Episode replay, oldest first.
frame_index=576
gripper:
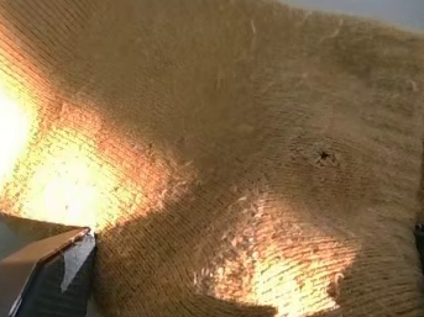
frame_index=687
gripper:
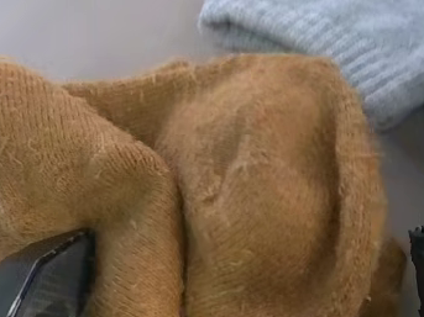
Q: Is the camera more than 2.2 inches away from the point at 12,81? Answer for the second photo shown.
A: yes
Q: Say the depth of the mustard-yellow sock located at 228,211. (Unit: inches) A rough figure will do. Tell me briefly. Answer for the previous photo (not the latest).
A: Maybe 4 inches.
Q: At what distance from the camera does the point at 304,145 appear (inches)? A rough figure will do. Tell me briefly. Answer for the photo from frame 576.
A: Maybe 4 inches.
